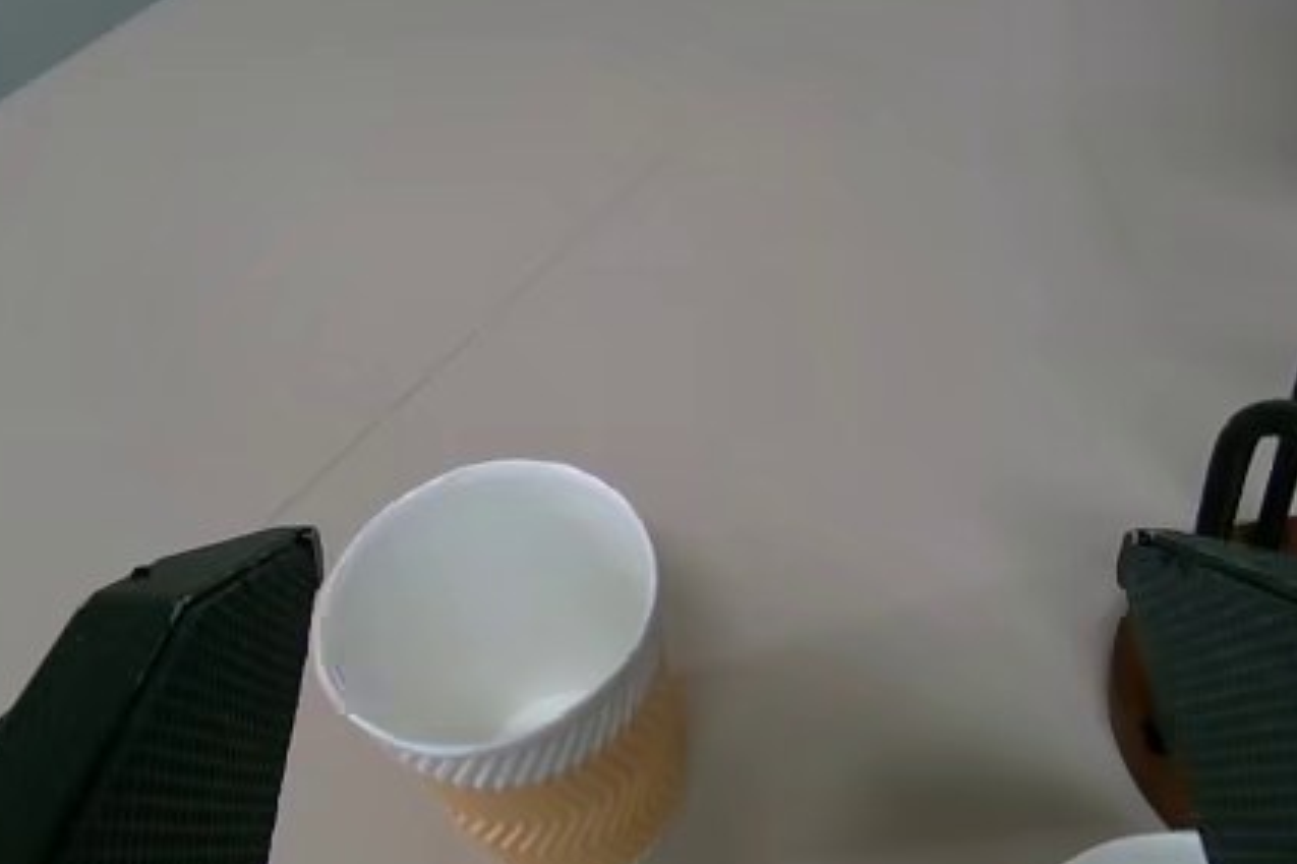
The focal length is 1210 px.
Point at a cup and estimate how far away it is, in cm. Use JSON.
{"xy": [483, 630], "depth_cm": 28.8}
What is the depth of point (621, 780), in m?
0.256
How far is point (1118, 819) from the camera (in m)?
0.274
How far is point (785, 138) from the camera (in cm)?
46.8
